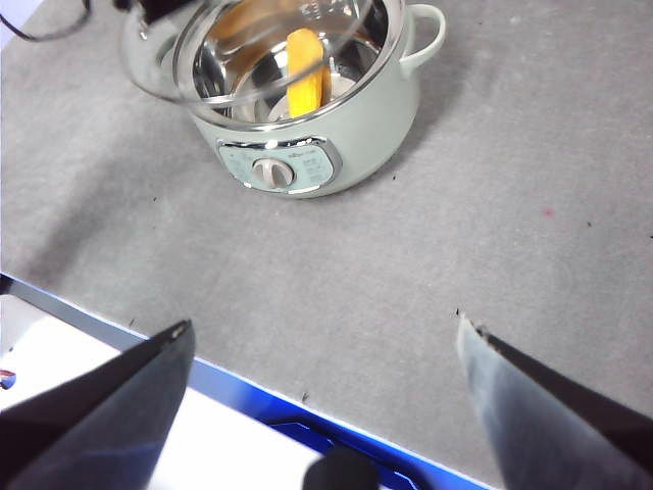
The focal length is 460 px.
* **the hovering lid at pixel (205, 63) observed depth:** 0.490 metres
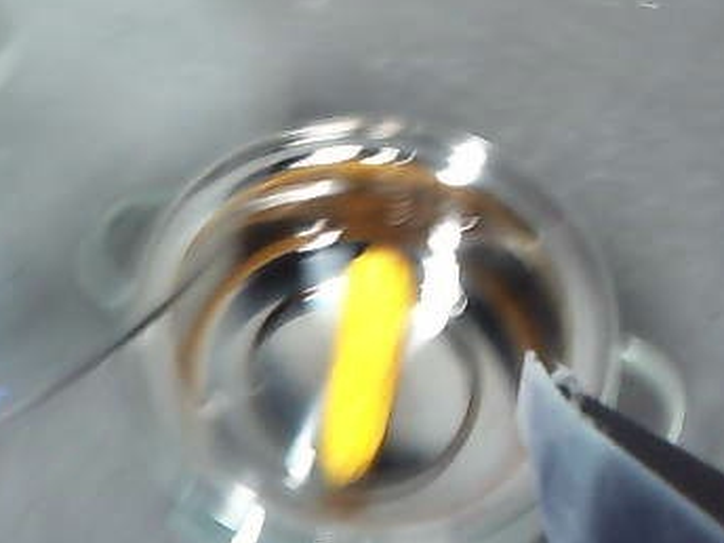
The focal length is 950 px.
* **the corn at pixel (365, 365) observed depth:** 0.503 metres
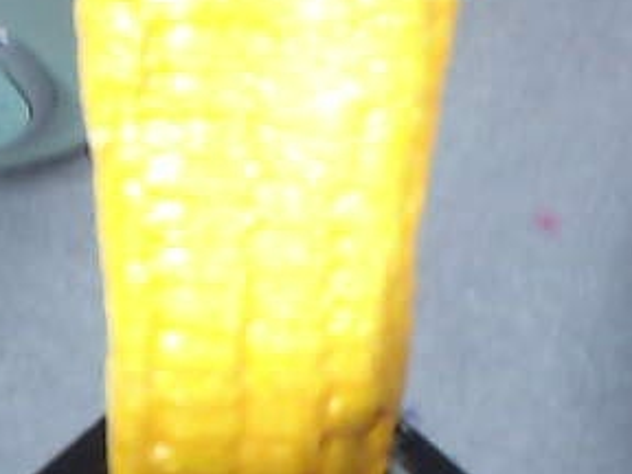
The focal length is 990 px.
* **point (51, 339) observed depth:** 0.411 metres
